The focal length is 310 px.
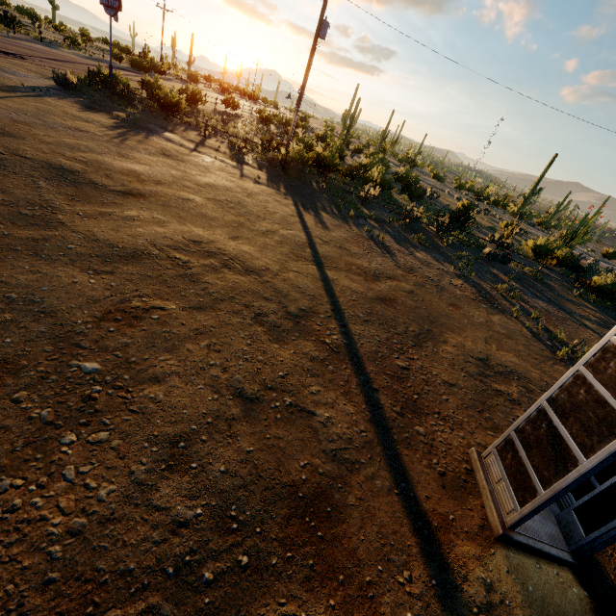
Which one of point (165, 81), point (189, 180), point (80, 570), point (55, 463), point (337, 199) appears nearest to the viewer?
point (80, 570)

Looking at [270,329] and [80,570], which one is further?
[270,329]

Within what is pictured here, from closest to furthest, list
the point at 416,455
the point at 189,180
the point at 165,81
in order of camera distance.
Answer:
the point at 416,455 < the point at 189,180 < the point at 165,81

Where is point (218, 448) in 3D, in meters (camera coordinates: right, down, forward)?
(-0.98, 1.55, 3.41)

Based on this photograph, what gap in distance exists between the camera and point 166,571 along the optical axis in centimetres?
247

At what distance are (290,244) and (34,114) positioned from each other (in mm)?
10031

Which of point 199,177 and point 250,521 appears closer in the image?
point 250,521

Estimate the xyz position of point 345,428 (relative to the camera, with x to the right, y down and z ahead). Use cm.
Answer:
(51, 165, 420)

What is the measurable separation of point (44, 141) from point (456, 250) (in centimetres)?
1711

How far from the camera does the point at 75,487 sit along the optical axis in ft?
8.90

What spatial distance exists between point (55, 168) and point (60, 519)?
27.6 feet

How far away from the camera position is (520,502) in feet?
11.7

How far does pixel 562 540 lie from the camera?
3.69 metres

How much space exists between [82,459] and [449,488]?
4.21 meters

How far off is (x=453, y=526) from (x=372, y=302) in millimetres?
4912

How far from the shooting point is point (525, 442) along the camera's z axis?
12.5ft

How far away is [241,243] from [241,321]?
3206mm

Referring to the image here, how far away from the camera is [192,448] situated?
3311 mm

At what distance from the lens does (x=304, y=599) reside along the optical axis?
262 centimetres

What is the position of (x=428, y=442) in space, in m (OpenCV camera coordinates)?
(1.78, 1.97, 4.53)

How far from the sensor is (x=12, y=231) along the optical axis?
17.3ft

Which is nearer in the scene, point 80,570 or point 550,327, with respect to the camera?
point 80,570

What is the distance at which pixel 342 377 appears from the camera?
16.6ft
